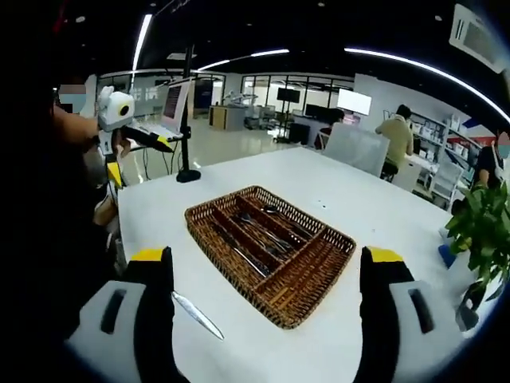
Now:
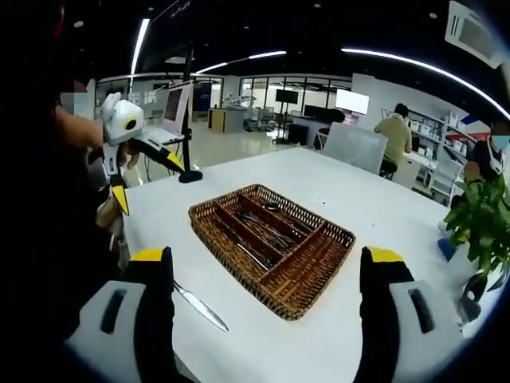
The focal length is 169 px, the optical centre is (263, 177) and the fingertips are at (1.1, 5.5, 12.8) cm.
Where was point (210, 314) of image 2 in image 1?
[205, 321]
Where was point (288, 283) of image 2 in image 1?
[285, 291]
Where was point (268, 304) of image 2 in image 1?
[265, 312]
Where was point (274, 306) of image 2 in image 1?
[271, 314]
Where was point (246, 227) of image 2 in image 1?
[243, 232]
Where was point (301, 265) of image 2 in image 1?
[299, 272]
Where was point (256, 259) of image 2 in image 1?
[253, 265]
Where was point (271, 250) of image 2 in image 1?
[268, 256]
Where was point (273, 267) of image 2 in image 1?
[270, 275]
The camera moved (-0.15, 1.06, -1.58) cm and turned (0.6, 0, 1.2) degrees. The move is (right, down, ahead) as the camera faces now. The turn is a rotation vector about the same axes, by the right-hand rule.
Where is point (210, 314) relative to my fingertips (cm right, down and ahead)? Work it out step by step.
Same point in image 1: (205, 321)
Lens distortion: too large to triangulate
Depth by eye ~ 20.5 cm
Right of the camera ~ -9.2 cm
Down from the camera ~ 23.5 cm
Offset = (right, down, depth) - fingertips = (-9.2, 23.5, 20.5) - (1.1, 5.5, 12.8) = (-10.3, 18.0, 7.7) cm
Between the fingers? no
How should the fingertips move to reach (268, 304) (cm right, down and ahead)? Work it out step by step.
Same point in image 1: (265, 312)
Lens distortion: too large to triangulate
Depth by eye ~ 22.8 cm
Right of the camera ~ 0.8 cm
Down from the camera ~ 21.7 cm
Offset = (right, down, depth) - fingertips = (0.8, 21.7, 22.8) - (1.1, 5.5, 12.8) = (-0.3, 16.2, 10.0) cm
Between the fingers? no
